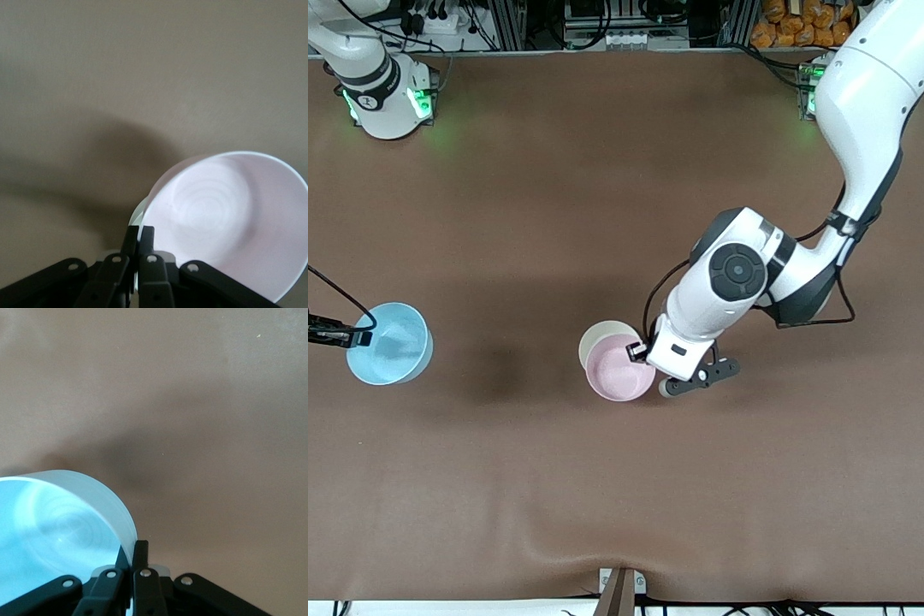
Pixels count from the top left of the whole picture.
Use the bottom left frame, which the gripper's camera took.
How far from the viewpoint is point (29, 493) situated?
0.18 meters

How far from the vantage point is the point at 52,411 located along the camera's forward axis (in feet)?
1.54

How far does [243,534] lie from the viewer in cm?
44.5

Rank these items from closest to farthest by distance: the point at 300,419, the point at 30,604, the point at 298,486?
the point at 30,604 → the point at 300,419 → the point at 298,486

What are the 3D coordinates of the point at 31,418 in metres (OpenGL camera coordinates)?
(-0.244, 0.087, -0.488)

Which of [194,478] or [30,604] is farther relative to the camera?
[194,478]

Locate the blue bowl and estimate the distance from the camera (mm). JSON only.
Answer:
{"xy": [28, 541], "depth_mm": 185}

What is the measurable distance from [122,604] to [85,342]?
406mm

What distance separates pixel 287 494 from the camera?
0.40 m

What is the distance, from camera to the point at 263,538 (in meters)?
0.44

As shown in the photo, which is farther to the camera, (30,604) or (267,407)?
(267,407)

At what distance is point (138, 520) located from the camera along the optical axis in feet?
1.64

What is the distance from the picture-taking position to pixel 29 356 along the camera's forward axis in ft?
1.46

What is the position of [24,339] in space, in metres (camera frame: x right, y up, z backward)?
(-0.230, 0.217, -0.436)

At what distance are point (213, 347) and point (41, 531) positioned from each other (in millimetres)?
326

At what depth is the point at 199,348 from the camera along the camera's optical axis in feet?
1.19

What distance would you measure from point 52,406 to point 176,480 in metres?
0.27

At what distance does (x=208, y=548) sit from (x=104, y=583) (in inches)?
15.88
